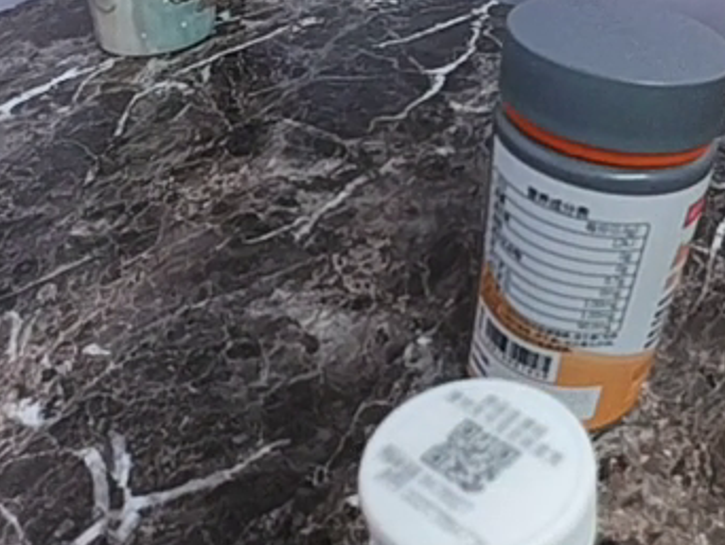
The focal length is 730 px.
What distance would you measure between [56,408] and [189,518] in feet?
0.187

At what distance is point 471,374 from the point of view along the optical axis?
7.97 inches

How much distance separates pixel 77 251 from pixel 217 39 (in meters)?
0.196

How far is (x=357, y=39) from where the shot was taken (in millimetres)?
403

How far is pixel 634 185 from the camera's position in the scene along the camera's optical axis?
0.449 feet

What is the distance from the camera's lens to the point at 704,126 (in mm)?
131

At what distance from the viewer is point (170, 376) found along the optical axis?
21.3 cm

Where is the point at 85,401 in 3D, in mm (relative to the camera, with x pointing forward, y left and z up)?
(205, 82, -39)

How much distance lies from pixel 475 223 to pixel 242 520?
144 mm

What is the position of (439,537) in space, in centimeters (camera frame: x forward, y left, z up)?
(6.8, -0.7, -2.6)

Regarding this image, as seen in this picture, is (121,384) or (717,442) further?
(121,384)

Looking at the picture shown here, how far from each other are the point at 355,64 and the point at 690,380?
248 millimetres

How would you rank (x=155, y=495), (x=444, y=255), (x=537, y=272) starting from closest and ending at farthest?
(x=537, y=272), (x=155, y=495), (x=444, y=255)

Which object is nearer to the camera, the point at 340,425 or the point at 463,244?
the point at 340,425

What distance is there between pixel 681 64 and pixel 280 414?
0.139 m

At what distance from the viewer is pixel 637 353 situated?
172mm

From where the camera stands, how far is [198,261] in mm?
253

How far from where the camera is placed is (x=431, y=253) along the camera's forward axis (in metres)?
0.257

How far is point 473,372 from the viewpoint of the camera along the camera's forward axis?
200 mm

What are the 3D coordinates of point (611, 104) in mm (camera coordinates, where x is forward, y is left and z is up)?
(128, -46, 31)

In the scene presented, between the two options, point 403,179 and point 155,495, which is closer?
point 155,495

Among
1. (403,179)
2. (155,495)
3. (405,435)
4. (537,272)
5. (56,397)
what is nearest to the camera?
(405,435)

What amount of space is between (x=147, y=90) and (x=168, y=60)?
3.6 cm
